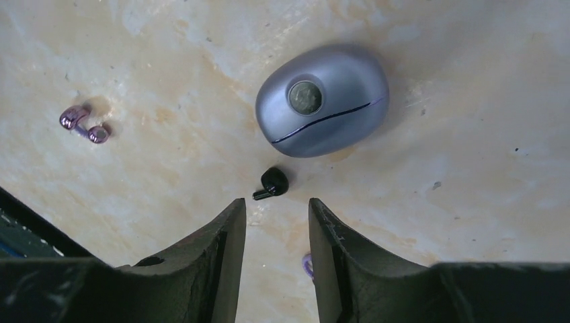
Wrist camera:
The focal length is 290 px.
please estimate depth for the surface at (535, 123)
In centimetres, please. 13.2 cm
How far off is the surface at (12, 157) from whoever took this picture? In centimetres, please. 25.3 cm
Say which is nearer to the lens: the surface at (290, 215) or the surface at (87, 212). The surface at (290, 215)
